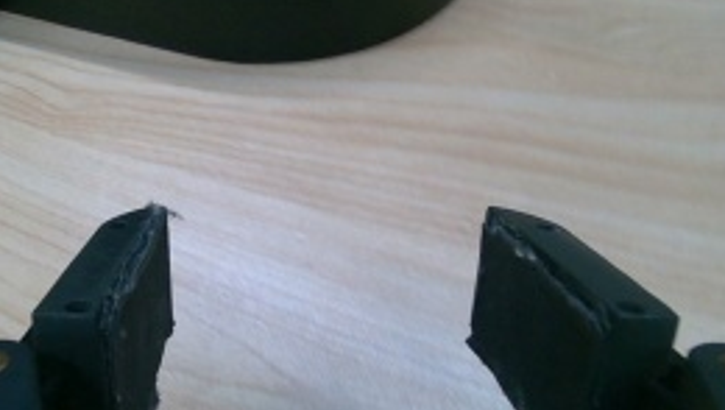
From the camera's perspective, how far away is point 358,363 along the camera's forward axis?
13.6 centimetres

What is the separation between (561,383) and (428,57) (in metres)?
0.142

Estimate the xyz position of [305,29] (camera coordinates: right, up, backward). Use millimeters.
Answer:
(-18, 55, -191)

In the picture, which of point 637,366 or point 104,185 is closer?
point 637,366

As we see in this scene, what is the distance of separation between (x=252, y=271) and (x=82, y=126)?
0.257 feet

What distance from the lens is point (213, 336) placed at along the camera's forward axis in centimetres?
13.8

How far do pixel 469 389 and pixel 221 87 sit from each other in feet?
0.389

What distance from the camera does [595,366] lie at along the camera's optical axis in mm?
75

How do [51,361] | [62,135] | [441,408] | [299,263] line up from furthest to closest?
[62,135]
[299,263]
[441,408]
[51,361]

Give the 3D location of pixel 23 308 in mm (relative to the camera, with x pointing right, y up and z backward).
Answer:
(-84, -26, -139)

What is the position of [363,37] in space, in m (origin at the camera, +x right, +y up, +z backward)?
(0.000, 0.054, -0.201)

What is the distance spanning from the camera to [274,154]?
175 millimetres

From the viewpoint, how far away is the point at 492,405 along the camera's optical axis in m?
0.132

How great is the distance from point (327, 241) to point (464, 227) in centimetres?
3.5

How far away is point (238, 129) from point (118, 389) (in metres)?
0.121

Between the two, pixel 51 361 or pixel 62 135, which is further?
pixel 62 135

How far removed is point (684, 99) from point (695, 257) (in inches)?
2.31

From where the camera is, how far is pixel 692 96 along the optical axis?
19.6 cm

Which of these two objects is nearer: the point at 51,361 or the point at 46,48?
the point at 51,361

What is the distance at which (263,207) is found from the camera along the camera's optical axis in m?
0.162

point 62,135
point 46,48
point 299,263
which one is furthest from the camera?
point 46,48

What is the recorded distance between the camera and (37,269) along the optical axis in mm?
146

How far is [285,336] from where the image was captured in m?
0.139
